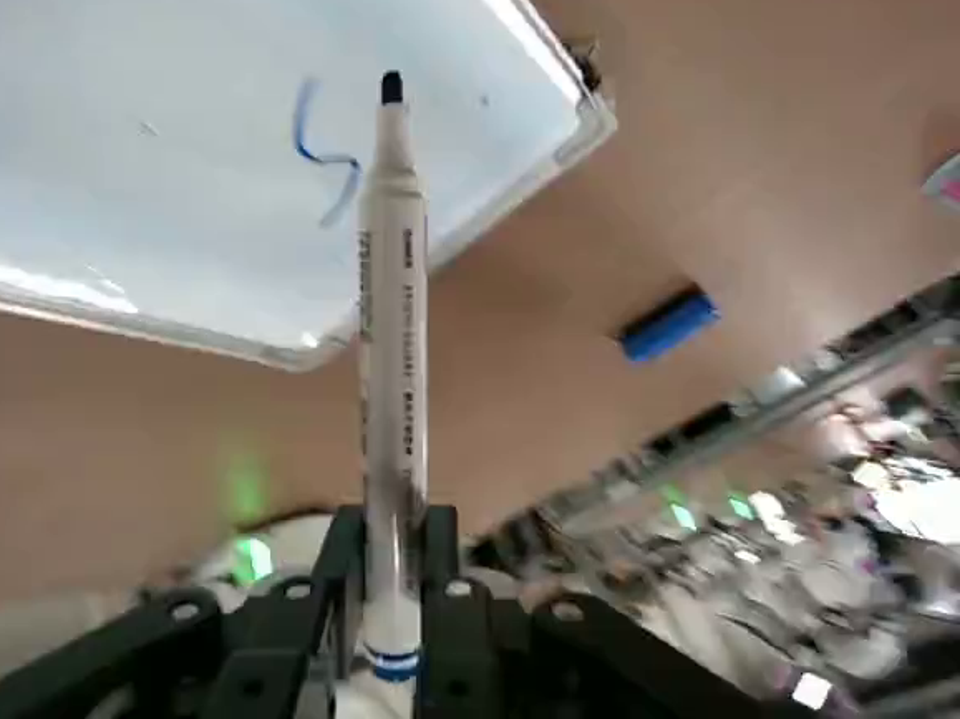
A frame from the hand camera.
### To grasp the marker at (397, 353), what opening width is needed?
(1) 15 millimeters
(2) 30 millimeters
1

